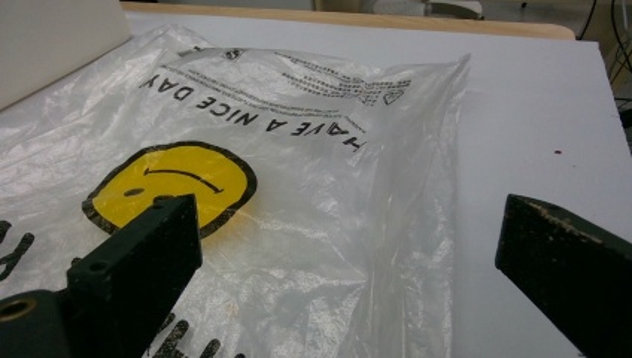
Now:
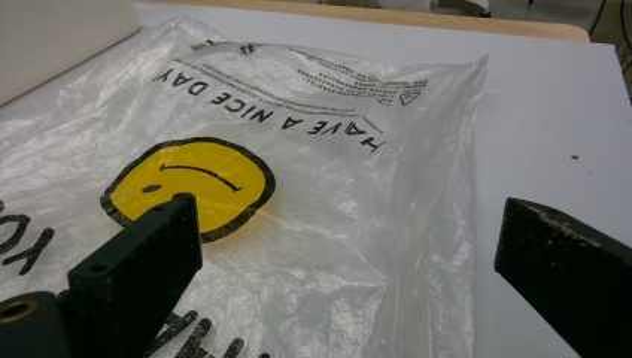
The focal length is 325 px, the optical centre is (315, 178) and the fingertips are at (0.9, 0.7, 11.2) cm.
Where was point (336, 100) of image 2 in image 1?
[320, 102]
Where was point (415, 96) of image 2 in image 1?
[398, 95]
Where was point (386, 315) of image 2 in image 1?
[361, 312]
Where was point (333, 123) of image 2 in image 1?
[316, 124]
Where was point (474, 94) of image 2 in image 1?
[457, 92]
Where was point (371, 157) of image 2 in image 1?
[353, 156]
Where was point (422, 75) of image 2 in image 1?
[406, 75]
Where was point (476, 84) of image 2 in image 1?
[458, 82]
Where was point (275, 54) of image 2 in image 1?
[260, 58]
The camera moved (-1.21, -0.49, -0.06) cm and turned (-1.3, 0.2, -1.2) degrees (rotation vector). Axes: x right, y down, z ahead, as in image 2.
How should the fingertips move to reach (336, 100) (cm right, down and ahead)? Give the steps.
Same point in image 1: (320, 102)
Lens distortion: small
With the camera's turn undone = (320, 102) rotated by (1.3, -0.2, 1.2) degrees = (321, 94)
Shift in x = 321 - 336 = -15 px
Pixels from centre = 321 - 315 = 6 px
Depth = (focal length * move right - pixels from centre * move ahead) / shift = (325 * (-1.21) - 6 * (-0.06)) / (-15) = (-393.25 - (-0.36)) / (-15) = -392.89 / (-15) = 26.2 cm
Right of the camera = (x - centre x) * depth / focal length = (336 - 315) * 26.2 / 325 = 1.7 cm
Down from the camera = (y - centre y) * depth / focal length = (100 - 178) * 26.2 / 325 = -6.3 cm
Offset = (right, down, depth) - fingertips = (1.7, -6.3, 26.2) - (0.9, 0.7, 11.2) = (0.8, -7.0, 15.0) cm
Would the fingertips close on that exact spot? no
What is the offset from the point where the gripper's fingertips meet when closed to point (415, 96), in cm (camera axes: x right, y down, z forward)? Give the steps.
Same point in image 1: (398, 95)
Lens distortion: small
With the camera's turn undone = (398, 95) rotated by (1.3, -0.2, 1.2) degrees = (399, 89)
Shift in x = 399 - 415 = -16 px
Pixels from centre = 399 - 315 = 84 px
Depth = (focal length * move right - pixels from centre * move ahead) / shift = (325 * (-1.21) - 84 * (-0.06)) / (-16) = (-393.25 - (-5.04)) / (-16) = -388.21 / (-16) = 24.3 cm
Right of the camera = (x - centre x) * depth / focal length = (415 - 315) * 24.3 / 325 = 7.5 cm
Down from the camera = (y - centre y) * depth / focal length = (96 - 178) * 24.3 / 325 = -6.1 cm
Offset = (right, down, depth) - fingertips = (7.5, -6.1, 24.3) - (0.9, 0.7, 11.2) = (6.6, -6.8, 13.1) cm
Would the fingertips close on that exact spot? no
